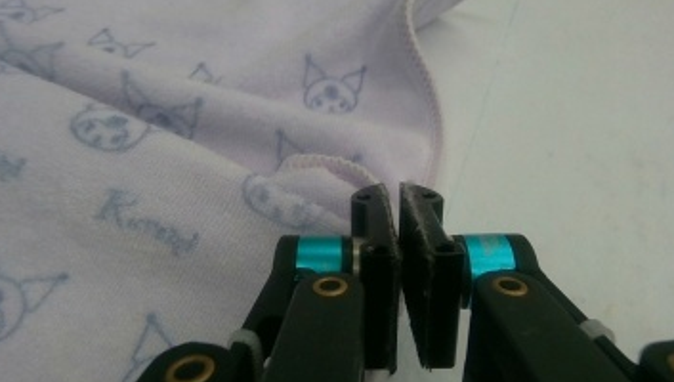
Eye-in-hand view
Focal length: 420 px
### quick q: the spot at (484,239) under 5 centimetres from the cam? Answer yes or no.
no

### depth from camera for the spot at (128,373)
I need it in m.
0.104 metres

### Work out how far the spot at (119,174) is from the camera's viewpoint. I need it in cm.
11.6 centimetres

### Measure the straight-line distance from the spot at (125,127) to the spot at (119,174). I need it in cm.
2.0 centimetres

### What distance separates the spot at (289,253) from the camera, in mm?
83 millimetres

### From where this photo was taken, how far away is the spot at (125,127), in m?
0.129 metres

